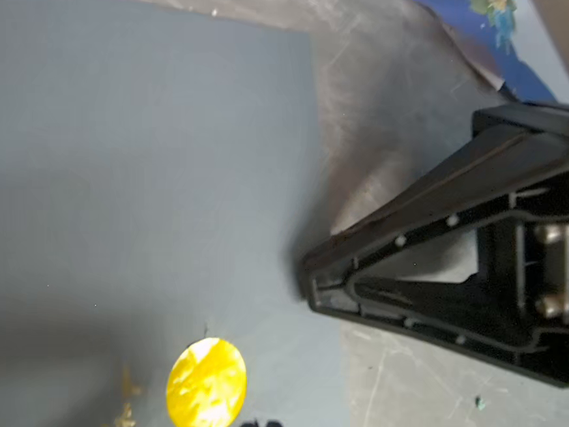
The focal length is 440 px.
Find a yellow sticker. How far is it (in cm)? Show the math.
Pixel: (205, 396)
Opposite edges: (167, 388), (246, 388)
Size in the image = 246 - 167 = 79 px
True size ≈ 2.4 cm
Depth = focal length * true size / size in the image = 440 * 2.4 / 79 = 13.4 cm
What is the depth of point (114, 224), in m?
0.115
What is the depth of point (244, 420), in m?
0.129
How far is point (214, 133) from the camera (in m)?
0.133
